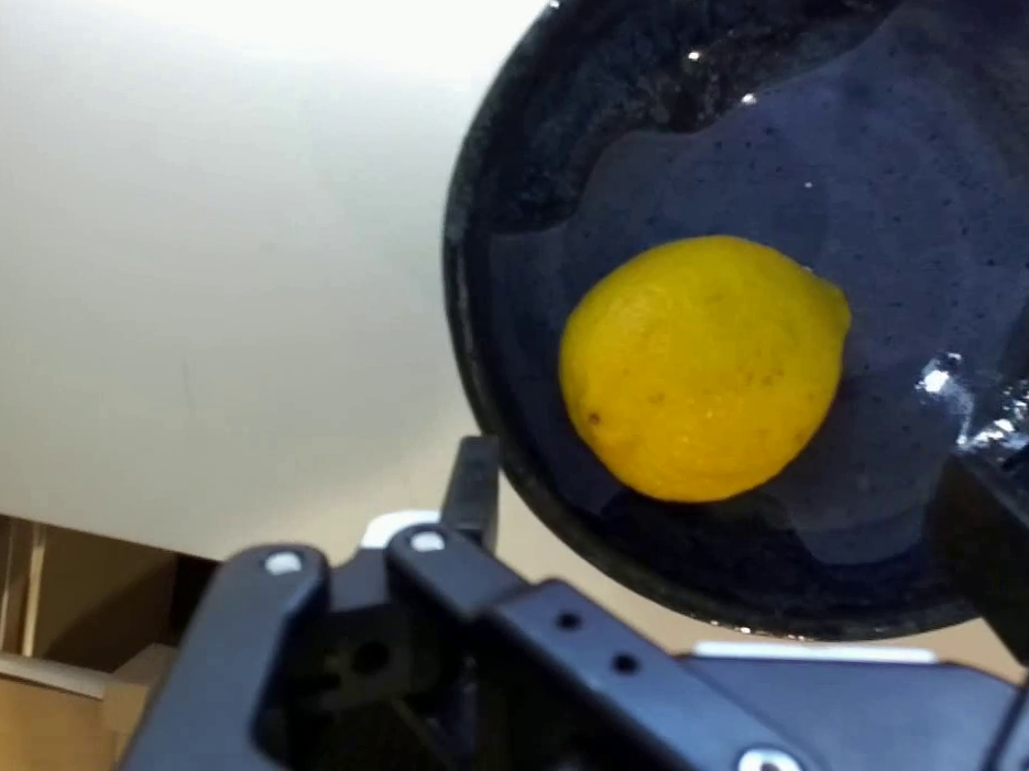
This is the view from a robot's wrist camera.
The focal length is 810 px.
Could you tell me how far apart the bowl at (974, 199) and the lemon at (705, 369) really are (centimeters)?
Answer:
10.6 cm
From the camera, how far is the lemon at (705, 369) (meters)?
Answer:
0.184 m
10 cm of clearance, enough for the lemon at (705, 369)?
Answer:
Yes
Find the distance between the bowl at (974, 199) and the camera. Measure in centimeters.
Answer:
22.9 cm
